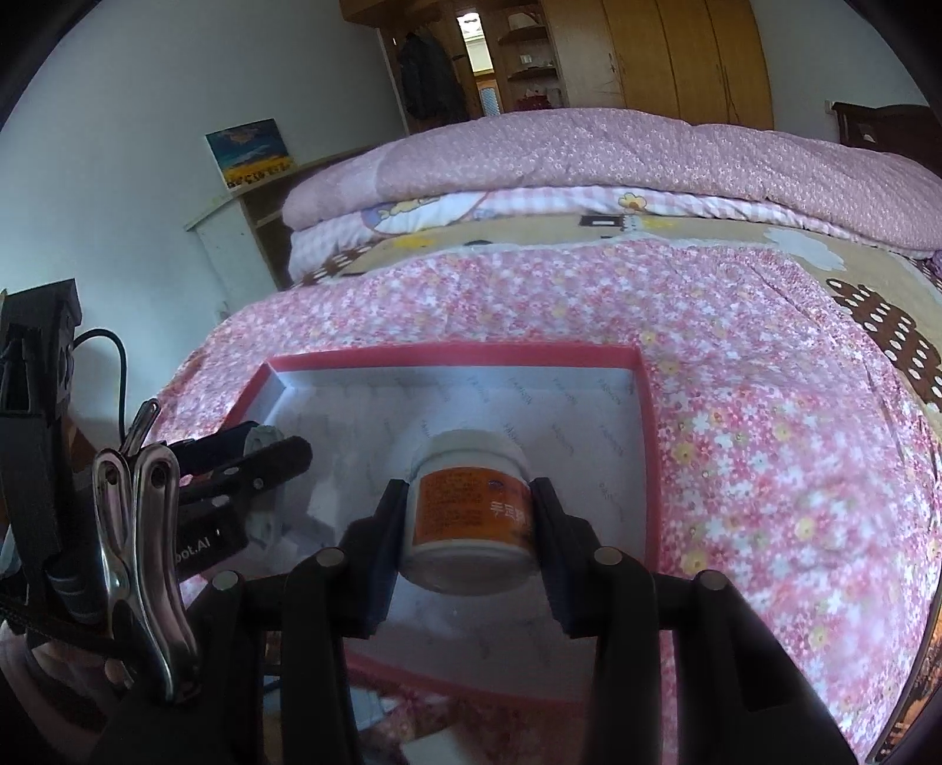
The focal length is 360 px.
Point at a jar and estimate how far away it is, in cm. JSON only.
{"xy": [469, 508], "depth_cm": 9.3}
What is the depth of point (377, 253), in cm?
60.5
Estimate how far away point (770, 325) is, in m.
0.237
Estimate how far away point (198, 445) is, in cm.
15.6
